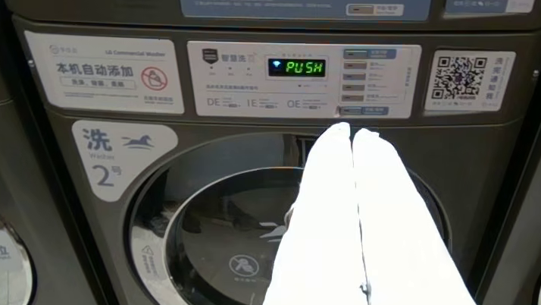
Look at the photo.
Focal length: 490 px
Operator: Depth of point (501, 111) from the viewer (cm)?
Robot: It's about 64.7cm away.
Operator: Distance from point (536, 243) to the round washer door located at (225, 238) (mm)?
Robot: Approximately 504mm.
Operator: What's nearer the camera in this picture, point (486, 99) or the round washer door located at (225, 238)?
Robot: The nearer one is point (486, 99).
